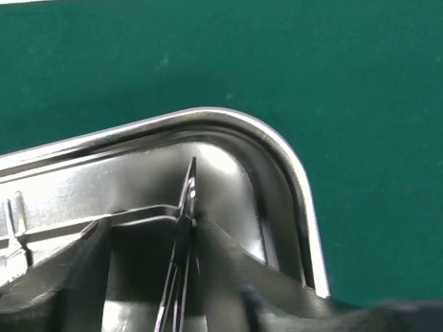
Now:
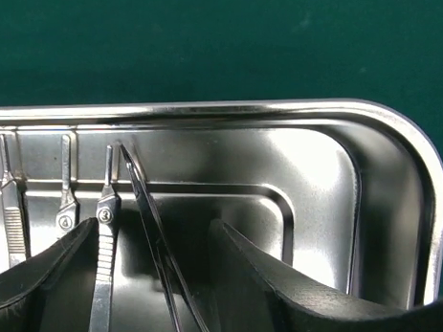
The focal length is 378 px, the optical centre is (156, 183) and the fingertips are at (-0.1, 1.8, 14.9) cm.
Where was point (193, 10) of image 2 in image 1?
[57, 66]
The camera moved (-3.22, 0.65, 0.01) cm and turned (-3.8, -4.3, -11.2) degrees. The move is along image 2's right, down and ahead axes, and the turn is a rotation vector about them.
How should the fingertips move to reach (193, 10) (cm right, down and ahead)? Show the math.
Match in image 1: (57, 66)
Lens distortion: small
Without the rotation = (57, 66) rotated by (3.8, 4.3, 11.2) degrees = (112, 25)
Parallax in x = 112 − 193 = -81 px
Pixels from centre = 112 − 156 = -44 px
Depth = (focal length × move right − pixels from centre × move ahead) / parallax = (378 × (-3.22) − (-44) × 0.01) / (-81) = (-1217.16 − (-0.44)) / (-81) = -1216.72 / (-81) = 15.0 cm
Right of the camera = (x − centre x) × depth / focal length = (193 − 156) × 15.0 / 378 = 1.5 cm
Down from the camera = (y − centre y) × depth / focal length = (10 − 183) × 15.0 / 378 = -6.9 cm
Offset = (right, down, depth) − fingertips = (1.5, -6.9, 15.0) − (-0.1, 1.8, 14.9) = (1.6, -8.7, 0.1) cm
Would closing now pinch that exact spot? no
